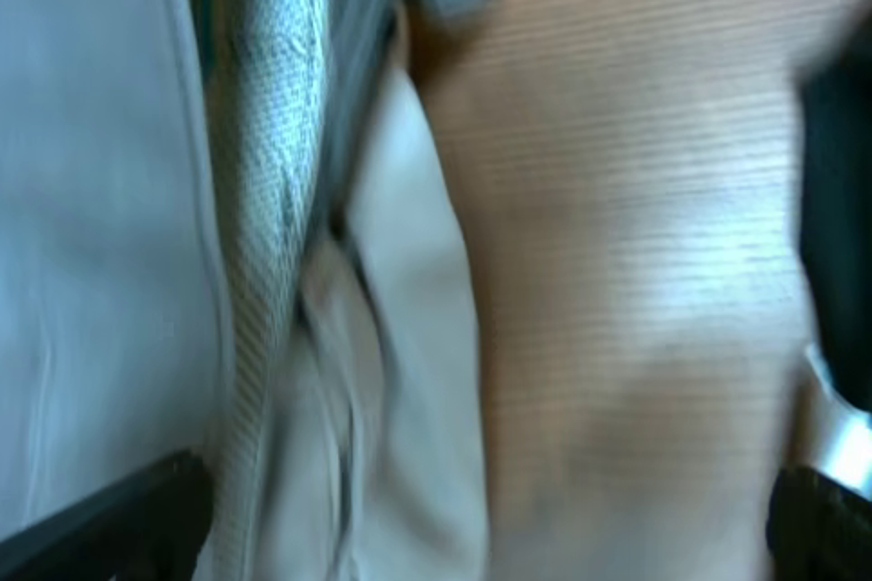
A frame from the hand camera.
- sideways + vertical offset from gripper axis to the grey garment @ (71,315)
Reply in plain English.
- Jog 6.9 cm left and 2.4 cm up.
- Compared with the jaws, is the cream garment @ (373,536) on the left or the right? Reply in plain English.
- Easy: left.
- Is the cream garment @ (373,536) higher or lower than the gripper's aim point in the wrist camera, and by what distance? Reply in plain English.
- Jog 6.2 cm down.
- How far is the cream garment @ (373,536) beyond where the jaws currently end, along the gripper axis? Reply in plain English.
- Estimated 4.2 cm.
